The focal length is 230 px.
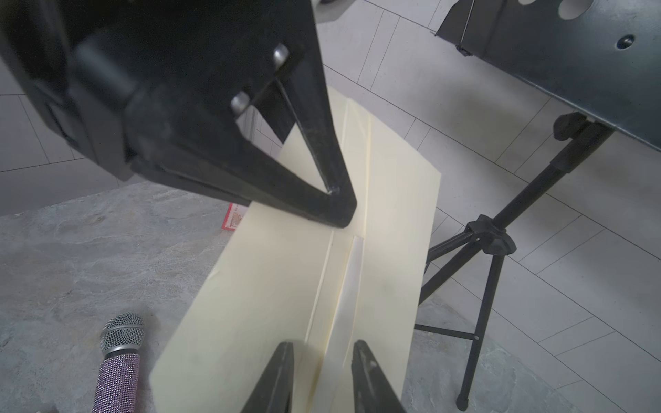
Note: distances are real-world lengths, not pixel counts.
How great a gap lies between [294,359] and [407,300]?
7.3 cm

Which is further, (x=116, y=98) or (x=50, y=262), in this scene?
(x=50, y=262)

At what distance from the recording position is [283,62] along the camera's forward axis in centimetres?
7.5

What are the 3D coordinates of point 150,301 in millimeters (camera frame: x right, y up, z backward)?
(-288, -130, -394)

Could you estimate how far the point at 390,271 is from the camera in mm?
133

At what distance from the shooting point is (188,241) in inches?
19.49

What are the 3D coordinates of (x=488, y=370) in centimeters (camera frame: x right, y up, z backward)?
(37.5, -31.4, -51.3)

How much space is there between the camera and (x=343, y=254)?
11.8 centimetres

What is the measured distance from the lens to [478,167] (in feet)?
1.539

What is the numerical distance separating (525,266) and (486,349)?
21.2cm

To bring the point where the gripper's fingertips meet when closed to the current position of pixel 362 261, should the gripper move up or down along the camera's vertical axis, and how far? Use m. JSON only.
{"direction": "up", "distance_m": 0.029}

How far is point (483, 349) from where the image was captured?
55.0 centimetres

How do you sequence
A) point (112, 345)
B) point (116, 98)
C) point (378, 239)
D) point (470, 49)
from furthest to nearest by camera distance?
point (112, 345)
point (470, 49)
point (378, 239)
point (116, 98)

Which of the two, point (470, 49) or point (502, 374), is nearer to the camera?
point (470, 49)

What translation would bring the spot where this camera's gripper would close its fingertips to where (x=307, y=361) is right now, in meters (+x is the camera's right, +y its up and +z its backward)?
(-0.006, -0.005, -0.003)

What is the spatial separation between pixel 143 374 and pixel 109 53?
1.373ft

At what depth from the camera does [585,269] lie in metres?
0.433

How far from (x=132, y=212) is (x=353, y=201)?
0.573 meters

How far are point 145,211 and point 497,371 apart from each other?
0.854m

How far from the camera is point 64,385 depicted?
294mm

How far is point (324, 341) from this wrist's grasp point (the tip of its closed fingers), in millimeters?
9

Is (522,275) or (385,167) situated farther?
(522,275)

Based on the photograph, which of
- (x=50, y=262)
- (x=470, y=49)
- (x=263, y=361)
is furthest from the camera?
(x=50, y=262)

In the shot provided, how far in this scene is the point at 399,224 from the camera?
145 mm

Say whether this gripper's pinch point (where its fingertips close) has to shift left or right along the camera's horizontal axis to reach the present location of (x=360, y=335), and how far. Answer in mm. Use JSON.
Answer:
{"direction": "right", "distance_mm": 19}

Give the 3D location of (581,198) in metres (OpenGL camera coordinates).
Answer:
(0.454, 0.034, -0.400)

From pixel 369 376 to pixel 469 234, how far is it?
0.328m
